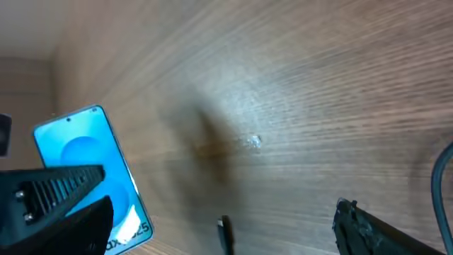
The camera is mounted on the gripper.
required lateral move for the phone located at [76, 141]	left
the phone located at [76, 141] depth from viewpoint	21.7 centimeters
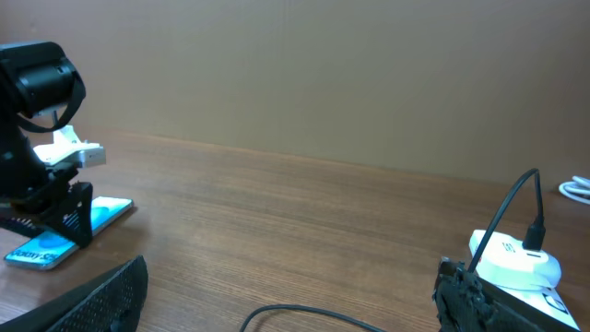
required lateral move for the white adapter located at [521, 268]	right
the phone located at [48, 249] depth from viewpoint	35.0 centimeters
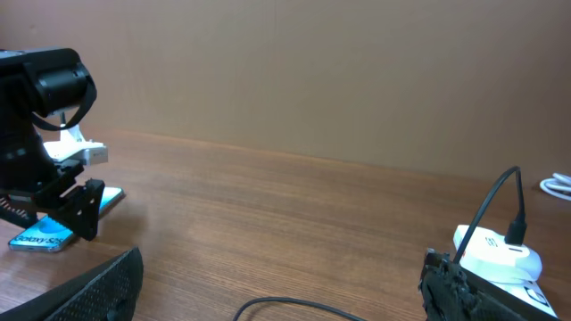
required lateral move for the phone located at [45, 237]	left
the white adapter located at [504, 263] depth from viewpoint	28.7 centimeters
